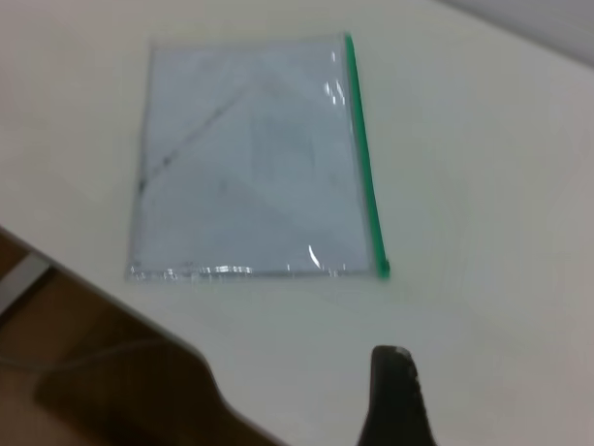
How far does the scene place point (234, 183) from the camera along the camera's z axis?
588 millimetres

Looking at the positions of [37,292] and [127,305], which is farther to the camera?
[37,292]

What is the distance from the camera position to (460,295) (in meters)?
0.542

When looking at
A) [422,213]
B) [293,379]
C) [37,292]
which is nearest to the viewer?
[293,379]

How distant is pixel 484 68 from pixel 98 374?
101.3 centimetres

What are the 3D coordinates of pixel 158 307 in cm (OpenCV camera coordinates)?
(-11.9, 7.3, 50.7)

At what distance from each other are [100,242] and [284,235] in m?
0.169

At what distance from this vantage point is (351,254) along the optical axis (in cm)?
55.5

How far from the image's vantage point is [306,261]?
0.547 m

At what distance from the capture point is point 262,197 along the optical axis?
1.909ft

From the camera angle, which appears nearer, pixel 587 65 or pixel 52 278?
pixel 587 65

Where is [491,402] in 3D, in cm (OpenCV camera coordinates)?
(16.0, 14.8, 48.8)

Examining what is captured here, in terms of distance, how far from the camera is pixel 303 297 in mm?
526

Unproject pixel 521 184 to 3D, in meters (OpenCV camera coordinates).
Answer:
(0.236, -0.040, 0.624)

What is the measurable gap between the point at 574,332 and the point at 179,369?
0.956 m

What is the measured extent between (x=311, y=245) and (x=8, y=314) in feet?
3.437

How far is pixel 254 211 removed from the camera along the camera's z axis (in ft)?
1.875

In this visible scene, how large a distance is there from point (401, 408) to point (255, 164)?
1.699 ft

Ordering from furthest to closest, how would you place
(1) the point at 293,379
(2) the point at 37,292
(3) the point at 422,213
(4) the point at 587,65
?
(2) the point at 37,292 → (4) the point at 587,65 → (3) the point at 422,213 → (1) the point at 293,379

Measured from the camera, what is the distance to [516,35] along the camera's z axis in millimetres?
765

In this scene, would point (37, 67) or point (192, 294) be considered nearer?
point (192, 294)

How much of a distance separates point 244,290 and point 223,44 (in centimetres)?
32.8

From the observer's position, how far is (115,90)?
0.645 m
